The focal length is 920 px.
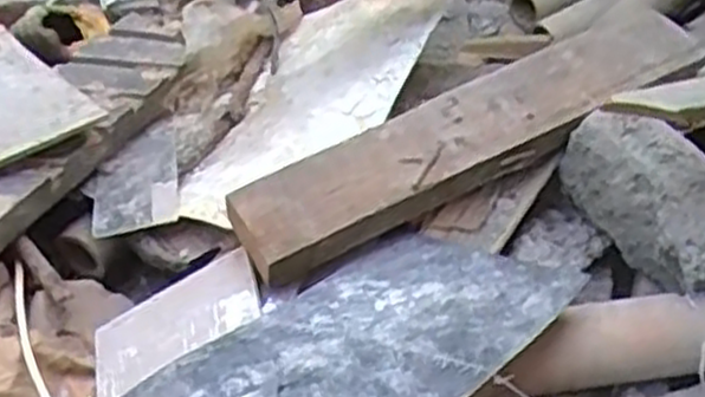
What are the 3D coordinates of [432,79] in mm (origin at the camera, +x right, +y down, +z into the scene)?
(100, -149, 1146)

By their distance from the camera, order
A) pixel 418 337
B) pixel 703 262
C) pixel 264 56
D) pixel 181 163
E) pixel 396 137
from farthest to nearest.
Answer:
pixel 264 56 > pixel 181 163 > pixel 396 137 > pixel 703 262 > pixel 418 337

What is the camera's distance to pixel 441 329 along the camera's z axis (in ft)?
2.454

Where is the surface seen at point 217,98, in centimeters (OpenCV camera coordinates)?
(-17.5, -12.9, 117.6)

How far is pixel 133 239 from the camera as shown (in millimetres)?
955

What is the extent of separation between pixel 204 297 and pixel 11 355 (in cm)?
17.9

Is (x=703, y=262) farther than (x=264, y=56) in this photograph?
No

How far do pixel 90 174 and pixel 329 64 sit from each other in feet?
1.028

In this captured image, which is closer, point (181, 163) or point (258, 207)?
point (258, 207)

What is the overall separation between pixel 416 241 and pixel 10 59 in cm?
56.3

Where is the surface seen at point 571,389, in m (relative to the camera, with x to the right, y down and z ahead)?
(0.186, 0.162, 0.795)

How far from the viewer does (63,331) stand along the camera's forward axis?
912 millimetres

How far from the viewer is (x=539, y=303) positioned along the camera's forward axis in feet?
2.498

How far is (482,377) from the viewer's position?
673mm

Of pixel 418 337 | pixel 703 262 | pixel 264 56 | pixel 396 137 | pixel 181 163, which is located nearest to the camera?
pixel 418 337

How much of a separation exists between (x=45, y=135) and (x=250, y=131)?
0.233 meters

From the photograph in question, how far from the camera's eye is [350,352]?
71.7 cm

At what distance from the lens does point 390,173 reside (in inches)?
34.91

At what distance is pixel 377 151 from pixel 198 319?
9.44 inches

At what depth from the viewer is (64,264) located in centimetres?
101.9

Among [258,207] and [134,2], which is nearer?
[258,207]

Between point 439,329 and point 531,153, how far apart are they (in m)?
0.266

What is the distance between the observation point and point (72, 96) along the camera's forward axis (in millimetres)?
1008
